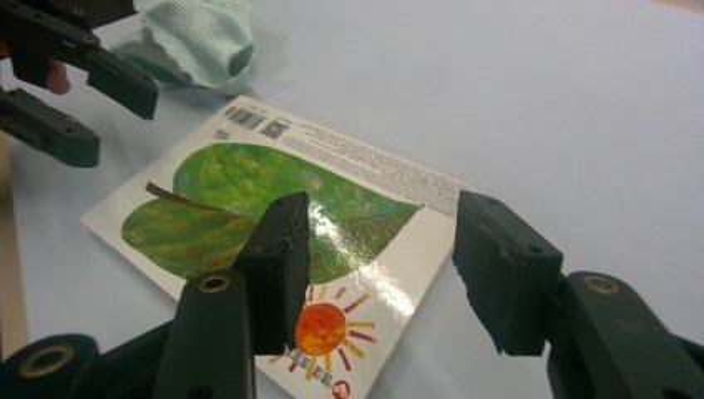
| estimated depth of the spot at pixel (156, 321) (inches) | 6.7 |
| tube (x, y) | No tube in view. |
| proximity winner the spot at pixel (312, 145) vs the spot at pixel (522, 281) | spot at pixel (522, 281) |
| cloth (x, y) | (200, 37) |
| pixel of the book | (274, 187) |
